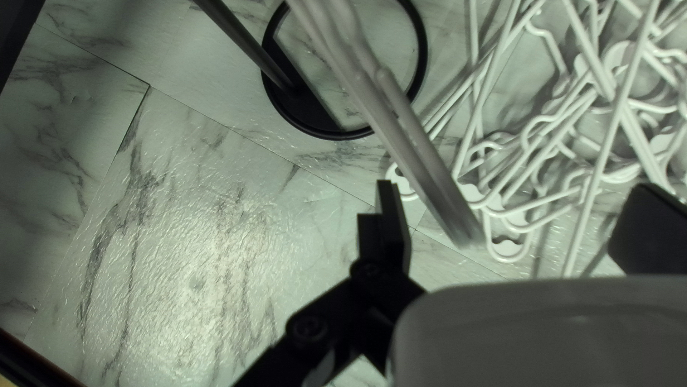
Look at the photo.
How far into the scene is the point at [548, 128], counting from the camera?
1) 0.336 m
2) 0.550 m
1)
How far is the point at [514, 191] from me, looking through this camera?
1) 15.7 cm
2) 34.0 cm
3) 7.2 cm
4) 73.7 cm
2)
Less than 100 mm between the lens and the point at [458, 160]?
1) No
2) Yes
1)
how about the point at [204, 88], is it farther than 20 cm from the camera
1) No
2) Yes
2)
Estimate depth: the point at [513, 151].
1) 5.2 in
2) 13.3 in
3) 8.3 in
2)
